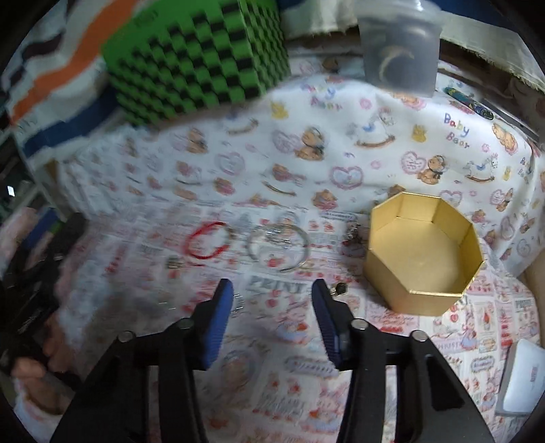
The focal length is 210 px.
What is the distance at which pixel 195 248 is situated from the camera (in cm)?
23.3

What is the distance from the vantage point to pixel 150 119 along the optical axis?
7.05 inches

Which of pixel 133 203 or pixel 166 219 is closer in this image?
pixel 166 219

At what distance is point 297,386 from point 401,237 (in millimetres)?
177

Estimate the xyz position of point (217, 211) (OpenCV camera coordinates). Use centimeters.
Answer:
(-7.3, -2.4, 26.9)

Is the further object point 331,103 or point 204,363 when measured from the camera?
point 331,103

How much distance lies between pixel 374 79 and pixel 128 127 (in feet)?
1.041

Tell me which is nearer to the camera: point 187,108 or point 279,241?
point 187,108

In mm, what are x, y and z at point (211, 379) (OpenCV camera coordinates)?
(-50, 122, 134)

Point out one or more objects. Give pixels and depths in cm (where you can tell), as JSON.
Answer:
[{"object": "clear plastic tub", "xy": [399, 48]}, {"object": "silver bangle", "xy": [279, 247]}, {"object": "red cord bracelet", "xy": [206, 242]}, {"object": "gold octagonal box", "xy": [424, 252], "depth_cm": 17.6}]

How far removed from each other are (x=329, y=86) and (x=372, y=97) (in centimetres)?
3.8

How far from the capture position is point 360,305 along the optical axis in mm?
161

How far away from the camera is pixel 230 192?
0.271 meters

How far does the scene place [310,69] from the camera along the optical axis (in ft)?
0.681

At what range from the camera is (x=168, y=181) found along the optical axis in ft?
0.927

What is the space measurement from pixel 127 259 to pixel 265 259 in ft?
0.643

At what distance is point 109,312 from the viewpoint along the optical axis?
0.601 ft

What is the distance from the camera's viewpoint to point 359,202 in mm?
223
